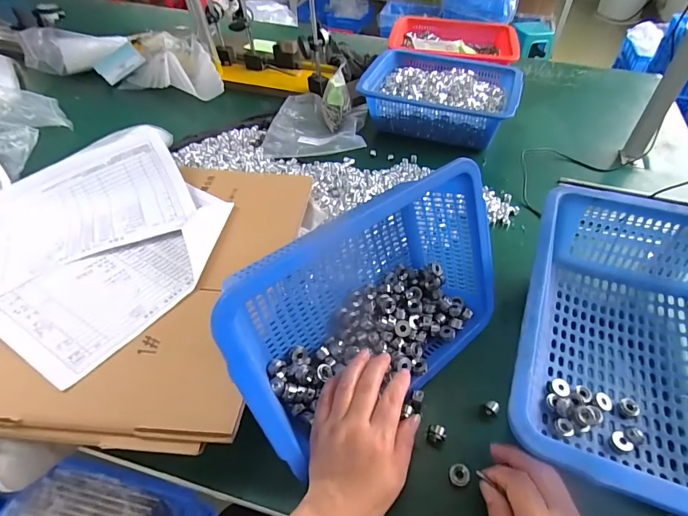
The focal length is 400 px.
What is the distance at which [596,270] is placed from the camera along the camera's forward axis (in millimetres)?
524

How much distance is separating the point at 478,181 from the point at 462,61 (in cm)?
61.9

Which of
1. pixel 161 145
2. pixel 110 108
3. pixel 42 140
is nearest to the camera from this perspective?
pixel 161 145

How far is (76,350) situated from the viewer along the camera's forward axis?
43.0 cm

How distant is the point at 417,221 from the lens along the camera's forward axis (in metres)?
0.495

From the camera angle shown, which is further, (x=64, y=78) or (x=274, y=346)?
(x=64, y=78)

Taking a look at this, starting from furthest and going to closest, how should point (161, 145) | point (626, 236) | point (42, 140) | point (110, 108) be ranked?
point (110, 108) > point (42, 140) > point (161, 145) > point (626, 236)

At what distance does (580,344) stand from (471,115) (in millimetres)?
461

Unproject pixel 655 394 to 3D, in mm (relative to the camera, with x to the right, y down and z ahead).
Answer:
(363, 159, 427)

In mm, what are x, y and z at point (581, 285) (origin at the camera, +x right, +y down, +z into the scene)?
(333, 38, 522)

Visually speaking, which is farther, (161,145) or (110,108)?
(110,108)

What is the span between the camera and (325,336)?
1.556 feet

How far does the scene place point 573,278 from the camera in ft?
1.726

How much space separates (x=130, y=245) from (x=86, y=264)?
0.051m

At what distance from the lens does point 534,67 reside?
106.6 cm

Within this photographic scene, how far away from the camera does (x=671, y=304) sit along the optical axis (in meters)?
0.488

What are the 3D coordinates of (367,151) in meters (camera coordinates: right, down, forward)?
(0.050, -0.209, 0.777)

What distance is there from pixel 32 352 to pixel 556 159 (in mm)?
848

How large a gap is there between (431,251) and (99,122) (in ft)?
2.637

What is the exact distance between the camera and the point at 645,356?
0.457 meters

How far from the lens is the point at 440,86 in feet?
2.711

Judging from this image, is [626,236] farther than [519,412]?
Yes

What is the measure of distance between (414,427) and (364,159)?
1.705 ft
